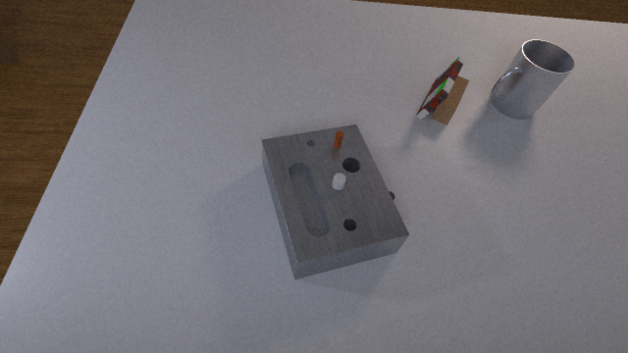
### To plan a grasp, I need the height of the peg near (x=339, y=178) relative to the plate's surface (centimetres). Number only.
1.7

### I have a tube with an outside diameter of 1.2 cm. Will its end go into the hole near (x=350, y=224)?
yes

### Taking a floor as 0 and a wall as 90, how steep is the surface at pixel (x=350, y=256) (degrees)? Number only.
90

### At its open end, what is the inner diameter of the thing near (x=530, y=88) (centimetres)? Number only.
9.2

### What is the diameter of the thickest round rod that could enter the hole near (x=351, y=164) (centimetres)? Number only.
2.8

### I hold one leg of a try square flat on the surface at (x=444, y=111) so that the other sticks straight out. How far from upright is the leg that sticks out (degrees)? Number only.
89

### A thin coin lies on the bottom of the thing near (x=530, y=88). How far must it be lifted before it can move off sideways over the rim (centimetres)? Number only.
11.6

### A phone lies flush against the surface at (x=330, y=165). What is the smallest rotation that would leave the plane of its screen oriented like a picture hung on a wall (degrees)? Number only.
90

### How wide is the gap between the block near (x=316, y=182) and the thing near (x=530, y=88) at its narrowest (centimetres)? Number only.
29.2

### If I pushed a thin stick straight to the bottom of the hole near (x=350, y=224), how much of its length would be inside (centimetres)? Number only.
2.6

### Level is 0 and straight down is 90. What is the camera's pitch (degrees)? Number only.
55

